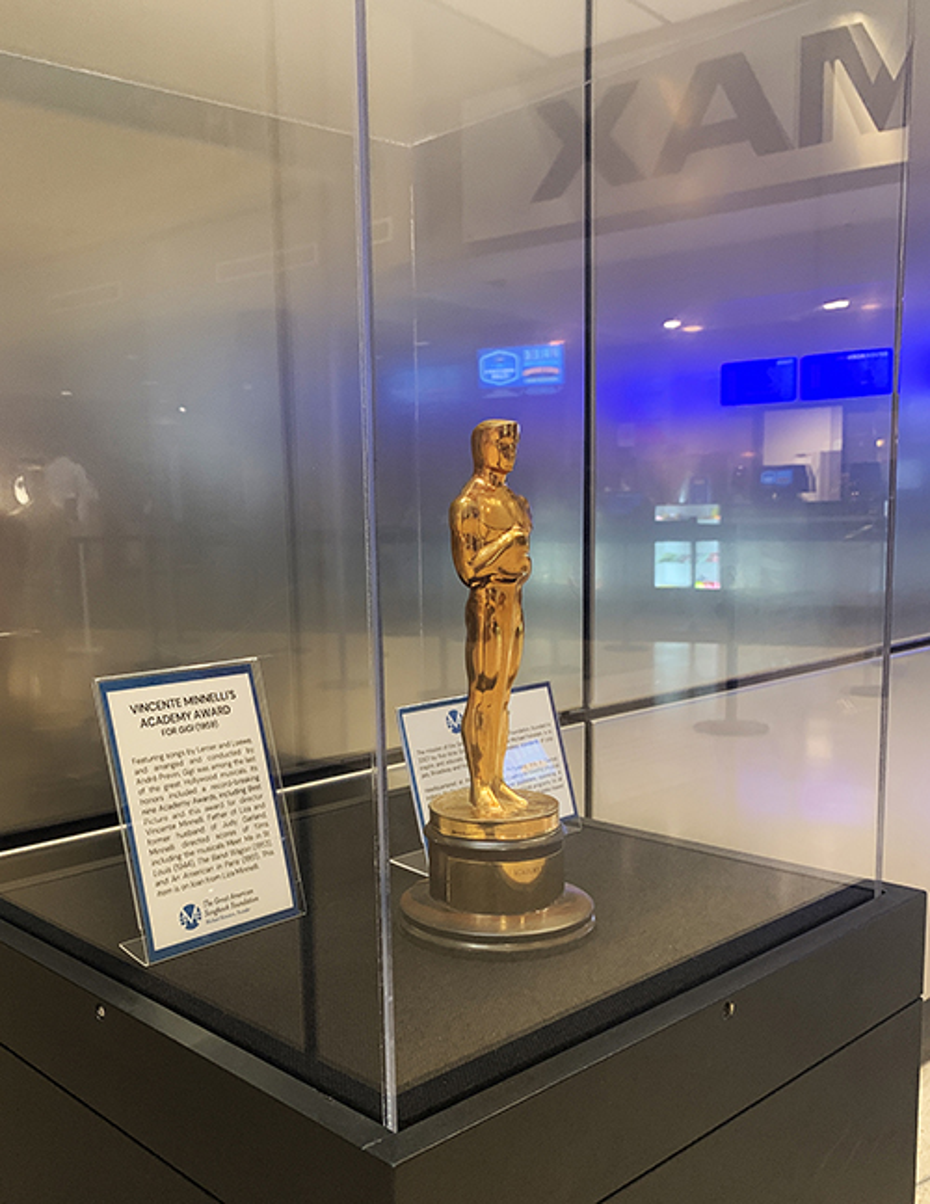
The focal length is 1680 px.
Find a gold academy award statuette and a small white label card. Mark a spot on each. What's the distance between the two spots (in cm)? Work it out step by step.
Gold academy award statuette: pixel (493, 816), depth ≈ 109.9 cm
Small white label card: pixel (198, 806), depth ≈ 108.5 cm
Difference in the image plane ≈ 19.1 cm
Depth difference = 109.9 - 108.5 = 1.4 cm
Straight-line distance = √(difference in the image plane² + depth difference²) = √(19.1² + 1.4²) = 19.2 cm
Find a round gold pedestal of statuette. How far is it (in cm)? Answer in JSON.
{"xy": [495, 881], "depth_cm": 108.0}
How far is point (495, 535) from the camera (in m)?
1.10
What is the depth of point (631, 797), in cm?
139.8
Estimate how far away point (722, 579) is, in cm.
144.2
